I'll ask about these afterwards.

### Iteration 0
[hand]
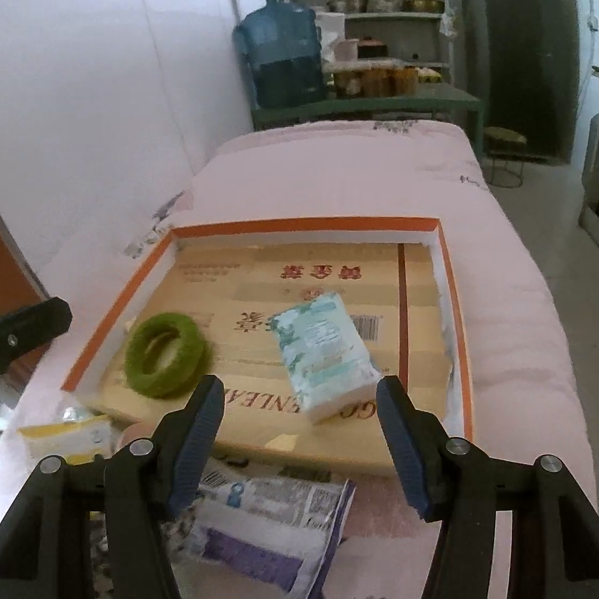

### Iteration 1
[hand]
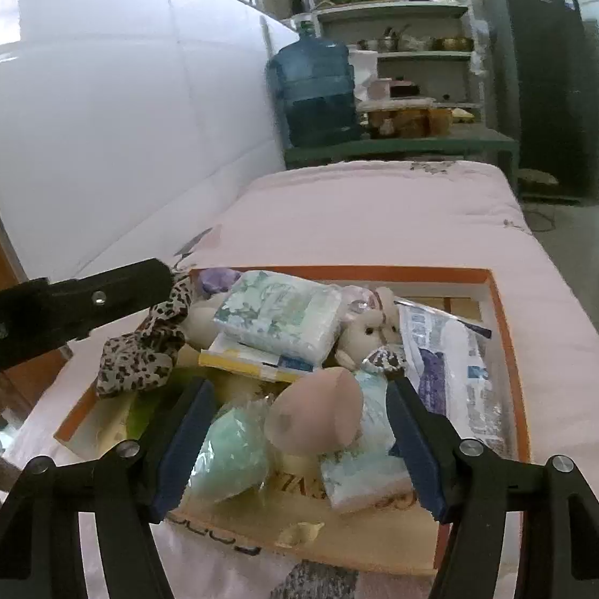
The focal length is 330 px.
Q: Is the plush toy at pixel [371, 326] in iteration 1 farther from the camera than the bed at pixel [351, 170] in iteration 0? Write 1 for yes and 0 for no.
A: 0
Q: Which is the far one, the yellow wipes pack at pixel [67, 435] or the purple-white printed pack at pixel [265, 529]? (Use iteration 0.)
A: yellow wipes pack
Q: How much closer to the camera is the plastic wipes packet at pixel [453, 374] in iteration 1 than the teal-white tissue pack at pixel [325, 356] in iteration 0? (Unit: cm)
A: 3.6
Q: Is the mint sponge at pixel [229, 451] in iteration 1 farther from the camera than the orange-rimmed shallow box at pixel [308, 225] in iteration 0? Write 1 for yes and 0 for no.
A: 0
